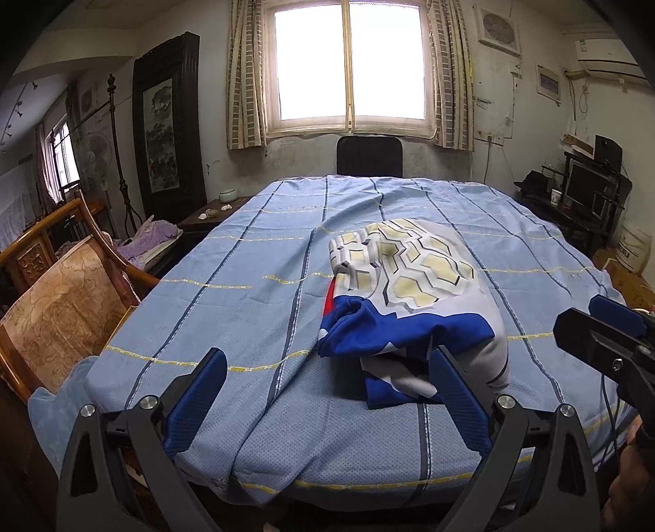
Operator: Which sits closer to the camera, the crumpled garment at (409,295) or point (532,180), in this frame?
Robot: crumpled garment at (409,295)
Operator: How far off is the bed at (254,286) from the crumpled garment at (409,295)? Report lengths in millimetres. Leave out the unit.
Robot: 219
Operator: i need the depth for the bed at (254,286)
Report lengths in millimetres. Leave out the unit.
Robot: 354
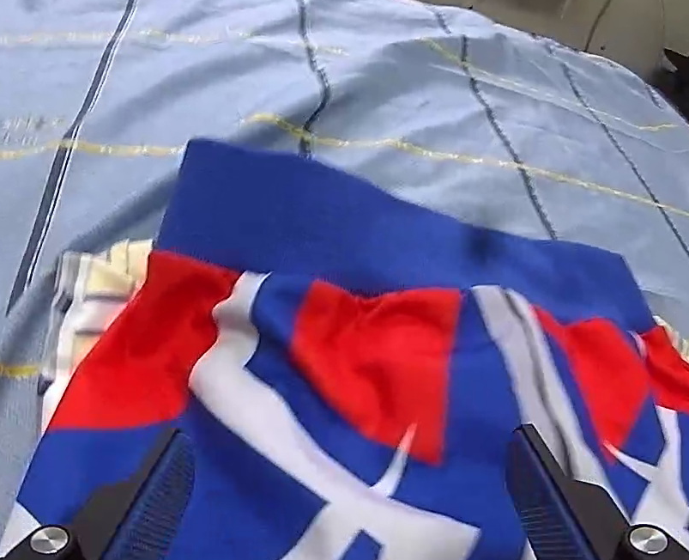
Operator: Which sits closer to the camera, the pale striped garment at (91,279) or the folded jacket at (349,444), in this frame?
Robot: folded jacket
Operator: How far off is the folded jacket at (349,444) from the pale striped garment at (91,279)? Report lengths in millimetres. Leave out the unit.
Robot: 121
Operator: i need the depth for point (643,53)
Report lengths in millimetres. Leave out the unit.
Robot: 1316
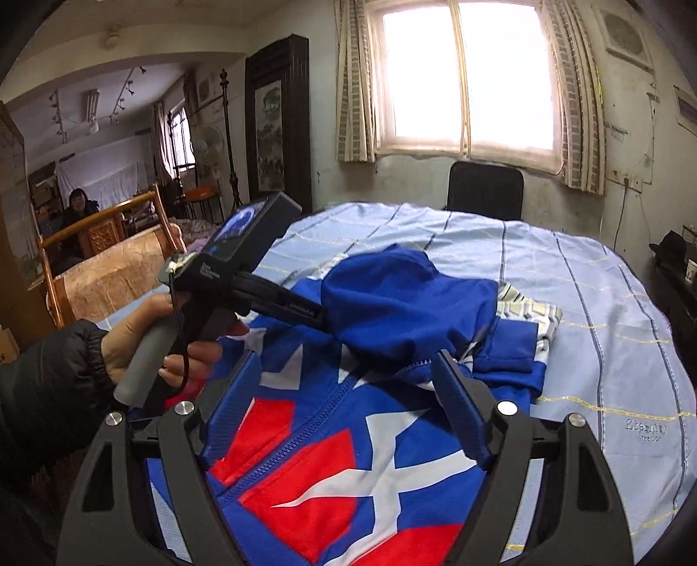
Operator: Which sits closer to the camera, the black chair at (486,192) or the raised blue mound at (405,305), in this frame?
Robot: raised blue mound
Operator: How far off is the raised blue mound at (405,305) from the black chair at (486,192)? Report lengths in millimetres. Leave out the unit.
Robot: 1337
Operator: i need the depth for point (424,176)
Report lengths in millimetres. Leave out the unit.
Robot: 1471
